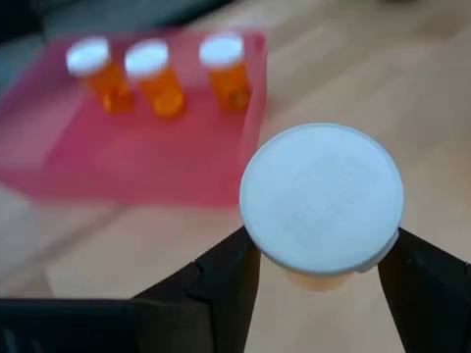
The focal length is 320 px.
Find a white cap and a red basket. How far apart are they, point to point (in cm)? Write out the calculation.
White cap: at (322, 200), depth ≈ 7.9 cm
Red basket: at (65, 151), depth ≈ 33.9 cm
Offset across the image ≈ 24.3 cm
Depth offset = 33.9 − 7.9 = 26.0 cm
Distance = √(offset across the image² + depth offset²) = √(24.3² + 26.0²) = 35.6 cm
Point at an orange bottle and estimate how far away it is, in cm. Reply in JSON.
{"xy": [91, 65], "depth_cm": 32.3}
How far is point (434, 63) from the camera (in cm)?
37.2
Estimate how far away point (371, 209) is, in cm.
7.7
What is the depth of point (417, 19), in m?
0.425
